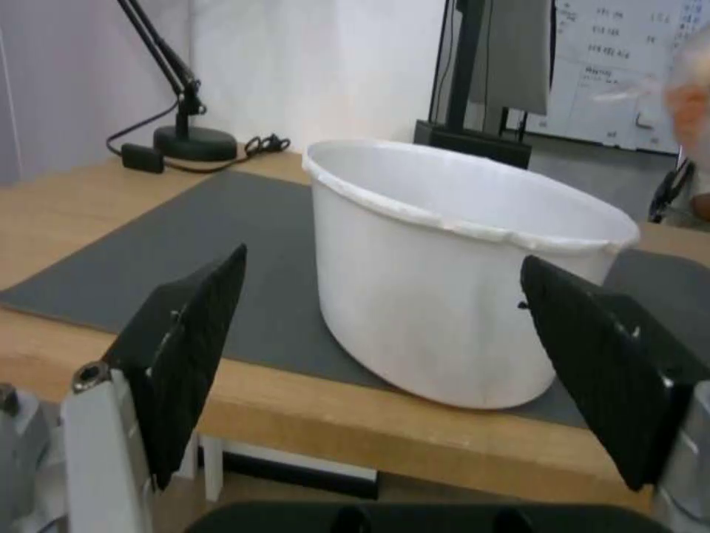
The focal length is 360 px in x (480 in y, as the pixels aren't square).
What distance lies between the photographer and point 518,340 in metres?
0.206

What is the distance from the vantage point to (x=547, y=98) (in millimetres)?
1666

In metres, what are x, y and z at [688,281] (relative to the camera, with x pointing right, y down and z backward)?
(0.460, 0.015, -0.491)

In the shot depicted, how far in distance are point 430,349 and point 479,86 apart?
198.6 cm

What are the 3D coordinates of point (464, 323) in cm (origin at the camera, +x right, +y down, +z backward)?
(6.1, 2.3, -20.2)

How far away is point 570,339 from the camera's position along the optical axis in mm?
105

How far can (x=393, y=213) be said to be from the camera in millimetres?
184

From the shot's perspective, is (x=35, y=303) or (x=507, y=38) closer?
(x=35, y=303)

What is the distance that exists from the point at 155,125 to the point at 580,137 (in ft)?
9.428

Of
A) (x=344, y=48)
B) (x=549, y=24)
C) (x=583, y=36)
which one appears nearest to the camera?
(x=344, y=48)

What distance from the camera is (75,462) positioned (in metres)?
0.061

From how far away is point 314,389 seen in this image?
0.238 m

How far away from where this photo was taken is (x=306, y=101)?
0.801 meters

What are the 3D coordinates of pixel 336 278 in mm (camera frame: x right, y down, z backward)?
(-12, 5, -236)

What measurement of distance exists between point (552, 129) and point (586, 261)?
292.8 cm

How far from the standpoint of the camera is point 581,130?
104.46 inches

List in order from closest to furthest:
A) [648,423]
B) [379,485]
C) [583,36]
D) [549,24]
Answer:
[648,423], [379,485], [549,24], [583,36]

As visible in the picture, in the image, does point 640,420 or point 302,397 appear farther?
point 302,397

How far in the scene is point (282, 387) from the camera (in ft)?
0.766

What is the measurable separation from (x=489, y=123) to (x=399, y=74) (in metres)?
2.252

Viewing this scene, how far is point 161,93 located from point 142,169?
316 mm

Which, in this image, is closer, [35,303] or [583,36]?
[35,303]

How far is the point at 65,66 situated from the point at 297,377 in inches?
34.29
